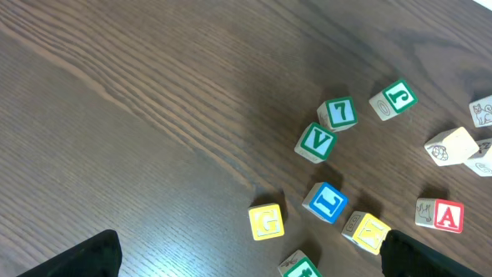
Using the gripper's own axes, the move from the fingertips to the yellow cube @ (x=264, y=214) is 0.6 inches right, 3.9 inches down and 5.4 inches forward.
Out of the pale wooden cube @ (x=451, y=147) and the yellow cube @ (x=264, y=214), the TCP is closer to the yellow cube.
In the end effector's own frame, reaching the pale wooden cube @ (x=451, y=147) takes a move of 8.3 inches right, 1.9 inches down and 7.2 inches forward.
